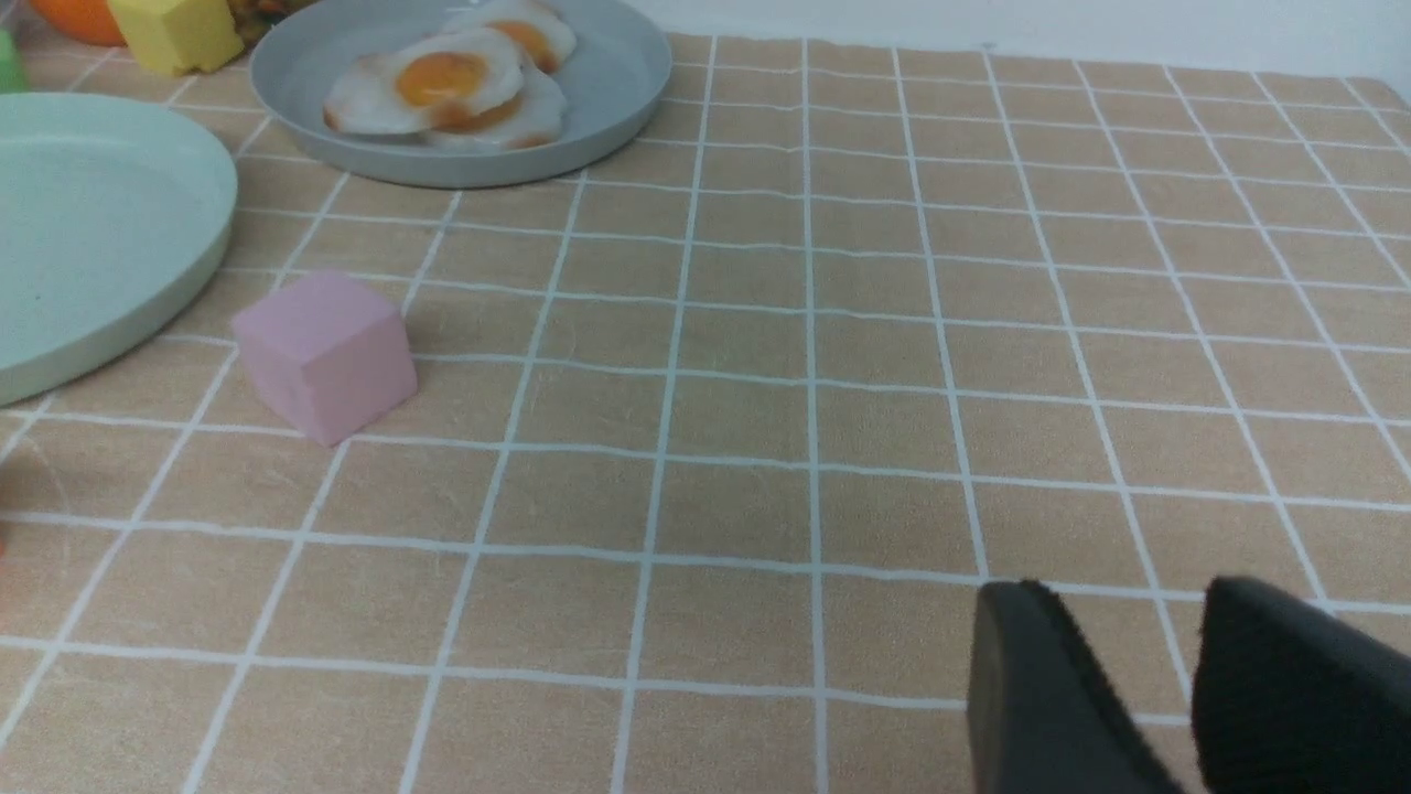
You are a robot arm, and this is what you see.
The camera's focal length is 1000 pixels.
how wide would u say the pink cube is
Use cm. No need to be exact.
5 centimetres
